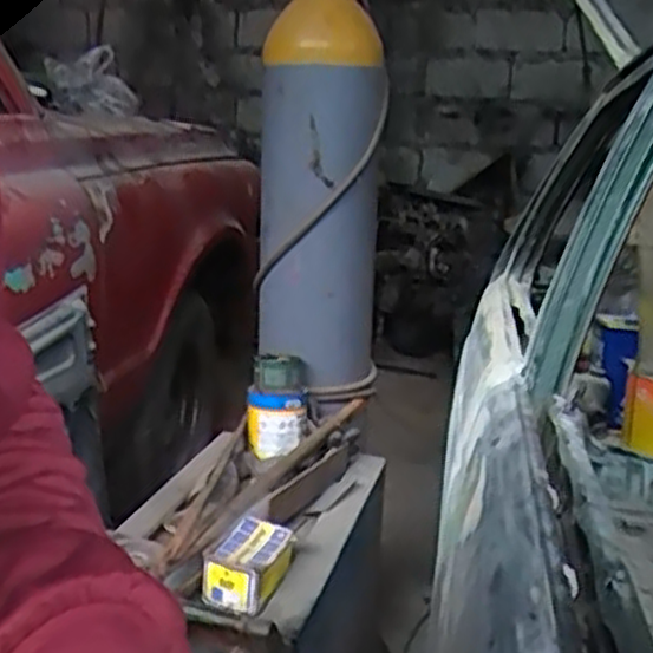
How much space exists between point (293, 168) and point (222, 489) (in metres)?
0.540

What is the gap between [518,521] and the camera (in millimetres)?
642

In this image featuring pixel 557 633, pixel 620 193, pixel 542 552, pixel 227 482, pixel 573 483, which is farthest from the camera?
pixel 227 482

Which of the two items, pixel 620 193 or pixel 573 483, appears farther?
pixel 620 193

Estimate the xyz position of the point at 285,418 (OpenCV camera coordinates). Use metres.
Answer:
(-0.070, 0.155, 1.471)

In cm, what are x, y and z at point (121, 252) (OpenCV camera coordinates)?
(-50.9, -18.4, 212.3)

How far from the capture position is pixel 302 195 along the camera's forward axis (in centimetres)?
144.9

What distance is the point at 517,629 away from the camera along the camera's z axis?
49.7cm

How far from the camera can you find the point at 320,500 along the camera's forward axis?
4.592ft

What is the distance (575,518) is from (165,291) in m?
1.585

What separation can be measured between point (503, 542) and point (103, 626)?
1.270 ft

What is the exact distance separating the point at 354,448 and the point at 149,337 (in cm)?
71.8

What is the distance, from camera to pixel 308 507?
1.381m

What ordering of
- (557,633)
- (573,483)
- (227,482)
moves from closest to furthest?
1. (557,633)
2. (573,483)
3. (227,482)

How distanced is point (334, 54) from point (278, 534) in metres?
0.741

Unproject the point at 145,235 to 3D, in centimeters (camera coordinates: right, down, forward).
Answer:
(-45.5, -22.9, 215.6)

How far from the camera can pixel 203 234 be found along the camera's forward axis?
2238mm

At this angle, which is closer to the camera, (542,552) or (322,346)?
(542,552)

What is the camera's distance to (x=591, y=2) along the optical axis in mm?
1723

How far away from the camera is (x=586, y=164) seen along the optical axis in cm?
148.9

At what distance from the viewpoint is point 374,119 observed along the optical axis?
1490mm

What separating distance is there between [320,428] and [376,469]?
11.7cm

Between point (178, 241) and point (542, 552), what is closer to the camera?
point (542, 552)
